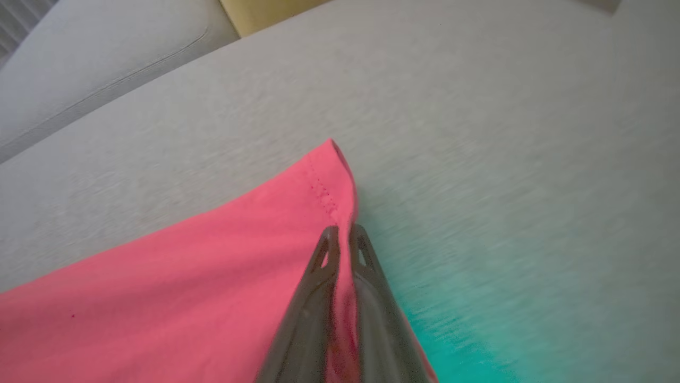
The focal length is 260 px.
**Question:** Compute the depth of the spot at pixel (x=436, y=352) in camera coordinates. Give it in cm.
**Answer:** 9.2 cm.

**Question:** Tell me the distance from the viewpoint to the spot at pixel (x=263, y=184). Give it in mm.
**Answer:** 132 mm.

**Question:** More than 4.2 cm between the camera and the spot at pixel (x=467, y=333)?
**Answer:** Yep.

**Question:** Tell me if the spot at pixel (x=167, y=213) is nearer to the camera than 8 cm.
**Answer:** Nope.

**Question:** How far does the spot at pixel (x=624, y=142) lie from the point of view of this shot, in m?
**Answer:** 0.118 m.

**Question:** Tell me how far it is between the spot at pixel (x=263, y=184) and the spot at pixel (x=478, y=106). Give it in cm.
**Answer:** 12.6 cm.

